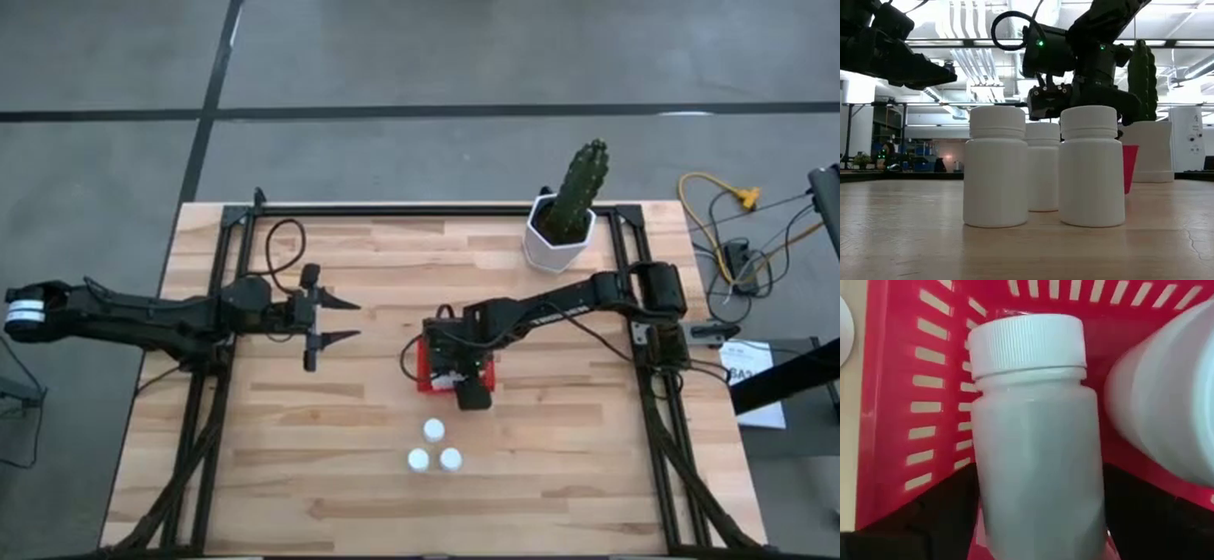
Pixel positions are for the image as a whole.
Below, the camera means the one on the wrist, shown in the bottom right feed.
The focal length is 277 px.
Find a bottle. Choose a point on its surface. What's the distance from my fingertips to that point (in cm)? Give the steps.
Where the fingertips would meet: at (1045, 476), depth ≈ 10.9 cm
Bottle: at (1033, 440), depth ≈ 7.7 cm
Forward = object depth − fingertip depth = 7.7 − 10.9 = -3.2 cm
Right of the fingertips ≈ -0.6 cm
Down from the fingertips ≈ -1.6 cm
Total distance = √(forward² + right² + down²) = √((-3.2)² + (-0.6)² + (-1.6)²) = 3.6 cm
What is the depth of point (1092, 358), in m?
0.117
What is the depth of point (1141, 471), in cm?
12.1
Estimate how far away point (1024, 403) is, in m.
0.076
